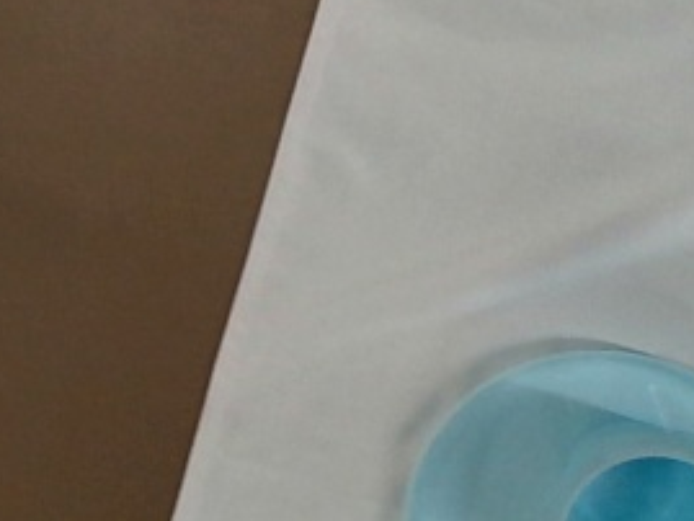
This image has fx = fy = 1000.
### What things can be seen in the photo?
A light blue round dish with a darker blue round area in it, a pale grey-white cloth-like sheet, and a brown surface.

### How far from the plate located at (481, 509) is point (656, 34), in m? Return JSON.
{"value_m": 0.239}

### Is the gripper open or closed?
The gripper isn't visible in this photo, so it can't be told whether it is open or closed.

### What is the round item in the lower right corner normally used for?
Holding or serving food or drink

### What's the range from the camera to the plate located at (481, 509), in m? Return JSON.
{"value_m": 0.492}

